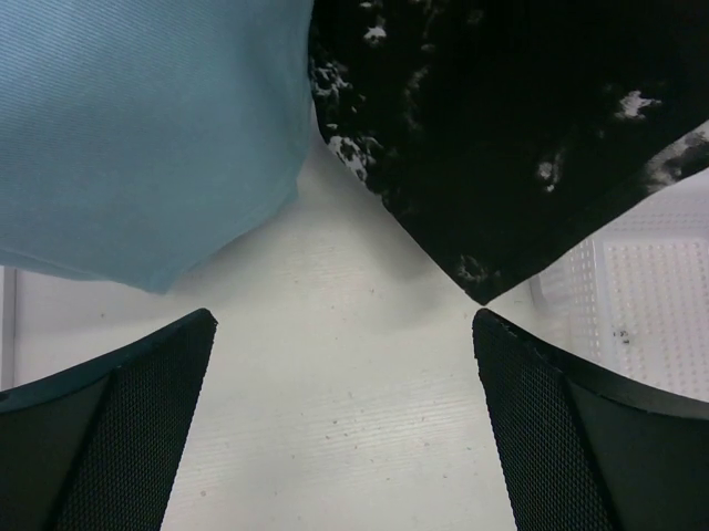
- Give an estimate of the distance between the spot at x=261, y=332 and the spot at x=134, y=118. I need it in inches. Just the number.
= 10.9
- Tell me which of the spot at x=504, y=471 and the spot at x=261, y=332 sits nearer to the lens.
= spot at x=504, y=471
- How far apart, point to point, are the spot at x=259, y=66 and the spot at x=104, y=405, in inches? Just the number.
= 7.9
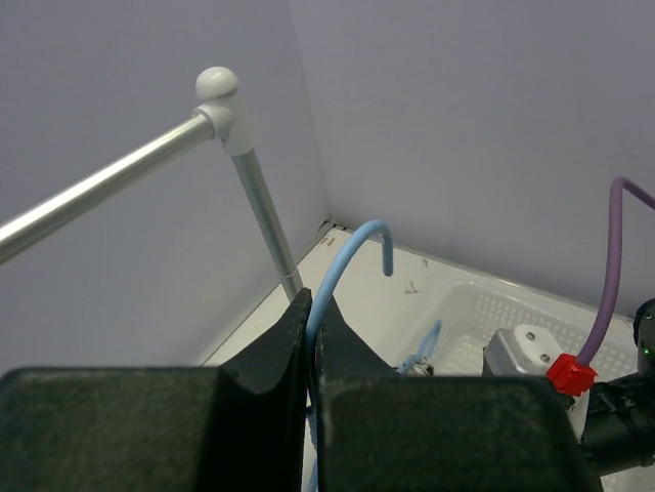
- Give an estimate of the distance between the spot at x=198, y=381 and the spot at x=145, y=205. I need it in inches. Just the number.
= 24.4
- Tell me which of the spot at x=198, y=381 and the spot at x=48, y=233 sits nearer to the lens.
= spot at x=198, y=381
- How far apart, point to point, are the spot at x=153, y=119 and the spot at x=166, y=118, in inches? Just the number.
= 0.8
